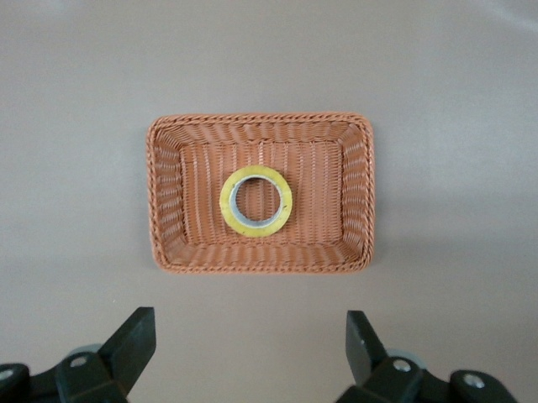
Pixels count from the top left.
1. how should u move the fingers to reach the basket at pixel x=322, y=151 (side, height, depth)
right: 94 mm, up: 118 mm, forward: 390 mm
